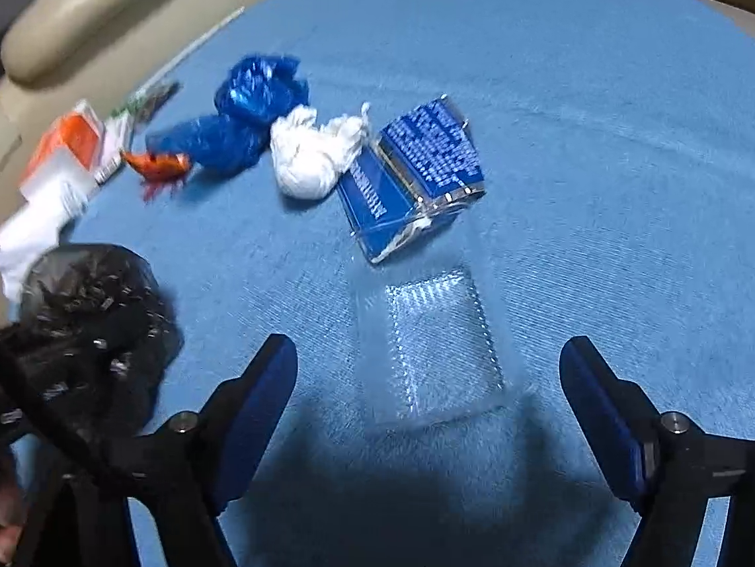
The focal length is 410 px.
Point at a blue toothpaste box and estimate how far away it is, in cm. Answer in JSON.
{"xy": [412, 180], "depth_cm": 20.8}
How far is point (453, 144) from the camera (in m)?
0.22
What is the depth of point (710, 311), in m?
0.15
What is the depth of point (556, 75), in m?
0.29
